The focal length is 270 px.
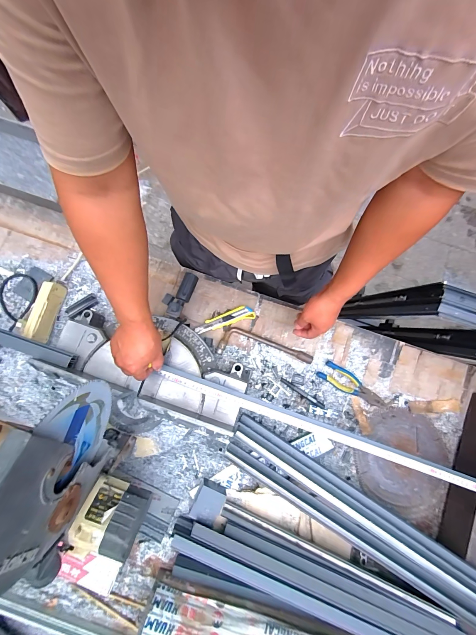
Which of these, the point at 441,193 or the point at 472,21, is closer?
the point at 472,21

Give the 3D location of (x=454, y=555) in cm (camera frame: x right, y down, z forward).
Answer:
(47.4, 52.0, 58.7)

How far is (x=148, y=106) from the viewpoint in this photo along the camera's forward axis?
0.233 metres

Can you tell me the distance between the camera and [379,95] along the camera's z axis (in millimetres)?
201

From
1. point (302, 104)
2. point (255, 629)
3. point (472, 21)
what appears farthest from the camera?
point (255, 629)

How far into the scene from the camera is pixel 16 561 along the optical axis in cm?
32.0

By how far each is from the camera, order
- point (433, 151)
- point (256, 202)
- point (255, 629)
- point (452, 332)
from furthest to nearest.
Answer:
point (452, 332) > point (255, 629) > point (256, 202) > point (433, 151)

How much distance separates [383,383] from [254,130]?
2.341 feet

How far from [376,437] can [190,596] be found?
567 millimetres

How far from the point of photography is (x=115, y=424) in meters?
0.588

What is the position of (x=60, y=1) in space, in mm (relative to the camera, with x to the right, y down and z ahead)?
(-116, -205, 173)

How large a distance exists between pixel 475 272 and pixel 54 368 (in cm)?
209.7

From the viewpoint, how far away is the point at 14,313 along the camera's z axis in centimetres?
72.4

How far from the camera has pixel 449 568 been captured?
58.7cm

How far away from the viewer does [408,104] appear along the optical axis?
20.2cm

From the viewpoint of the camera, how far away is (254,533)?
63.1cm

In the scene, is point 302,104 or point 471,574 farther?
point 471,574

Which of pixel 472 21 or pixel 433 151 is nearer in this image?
pixel 472 21

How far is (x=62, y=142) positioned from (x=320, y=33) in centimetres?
24.8

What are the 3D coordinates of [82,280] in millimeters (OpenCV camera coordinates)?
(-442, -103, 754)

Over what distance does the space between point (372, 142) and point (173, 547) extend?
820 millimetres

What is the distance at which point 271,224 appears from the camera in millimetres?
373

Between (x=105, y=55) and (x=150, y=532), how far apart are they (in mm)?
813
